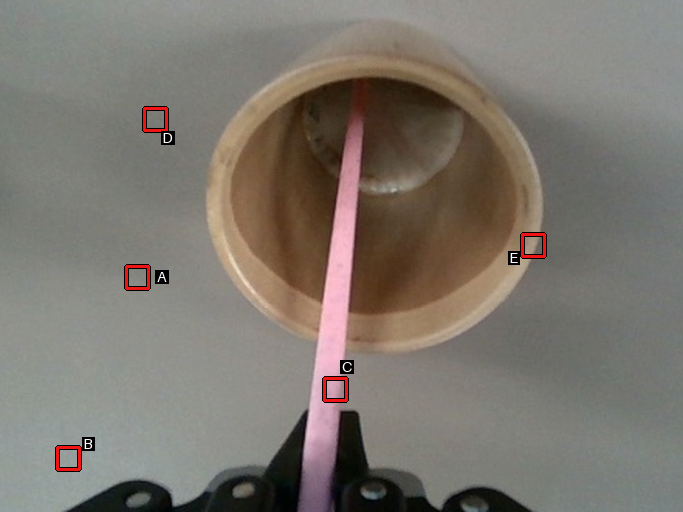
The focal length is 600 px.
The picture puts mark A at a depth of 30.7 centimetres.
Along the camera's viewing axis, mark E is 15.2 centimetres out.
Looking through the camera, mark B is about 36.5 centimetres away.
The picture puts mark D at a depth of 27.0 centimetres.
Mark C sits 15.1 centimetres from the camera.
